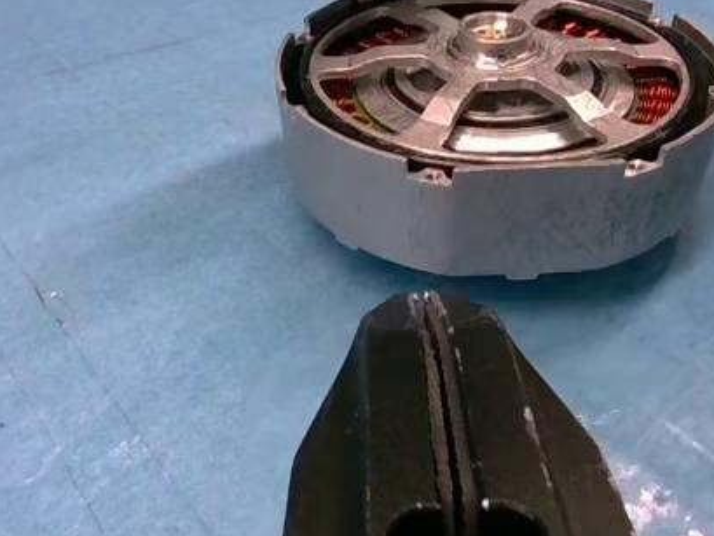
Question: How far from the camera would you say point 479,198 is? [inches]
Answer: Looks like 4.6 inches.

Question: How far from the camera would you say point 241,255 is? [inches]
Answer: Looks like 5.8 inches.

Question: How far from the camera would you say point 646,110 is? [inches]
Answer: Looks like 5.2 inches.

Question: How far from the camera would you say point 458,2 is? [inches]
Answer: Looks like 6.5 inches.

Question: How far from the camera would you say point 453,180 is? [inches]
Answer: Looks like 4.4 inches.

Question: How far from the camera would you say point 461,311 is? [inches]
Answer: Looks like 3.5 inches.

